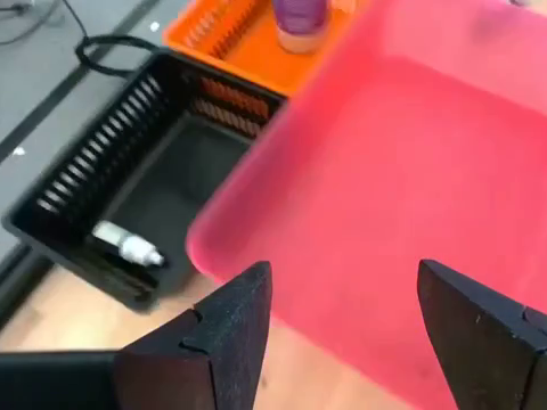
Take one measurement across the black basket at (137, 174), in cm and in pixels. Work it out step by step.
Real size ≈ 15.3 cm
Opposite edges: (79, 275), (205, 65)
Apparent size = √((205 − 79)² + (275 − 65)²) = 245 px
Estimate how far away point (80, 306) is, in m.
0.243
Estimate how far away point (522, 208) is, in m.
0.256
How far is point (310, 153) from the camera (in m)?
0.274
